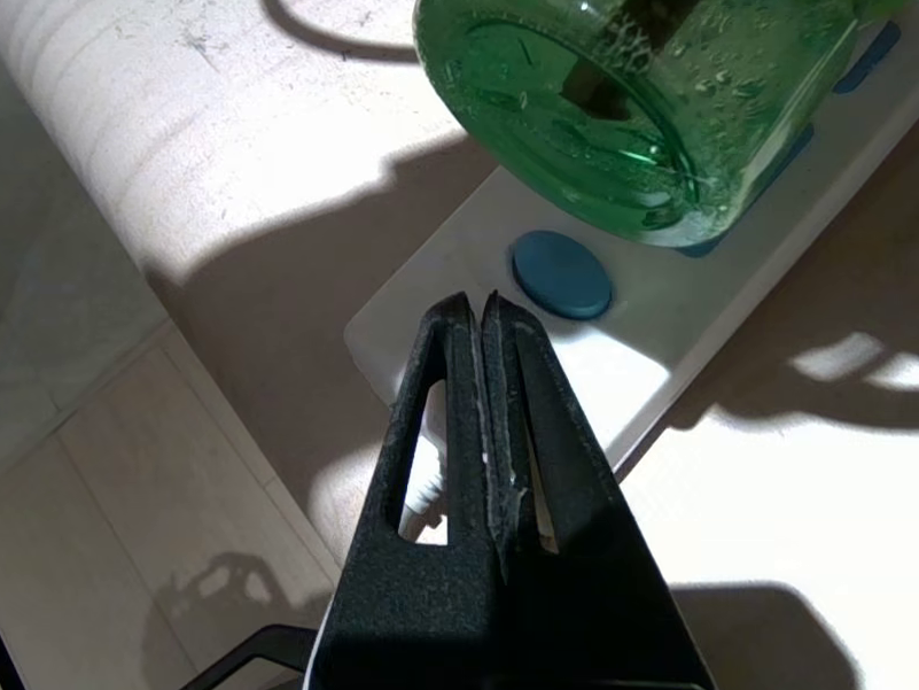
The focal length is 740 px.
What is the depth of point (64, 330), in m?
1.09
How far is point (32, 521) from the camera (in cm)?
100.0
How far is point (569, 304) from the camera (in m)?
0.13
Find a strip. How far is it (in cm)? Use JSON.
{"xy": [649, 324], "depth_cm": 12.9}
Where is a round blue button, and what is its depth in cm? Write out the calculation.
Pixel: (561, 276)
Edge pixels: (515, 241), (606, 310)
Apparent size = √((606 − 515)² + (310 − 241)²) = 114 px
True size ≈ 2.0 cm
Depth = focal length × true size / apparent size = 740 × 2.0 / 114 = 13.0 cm
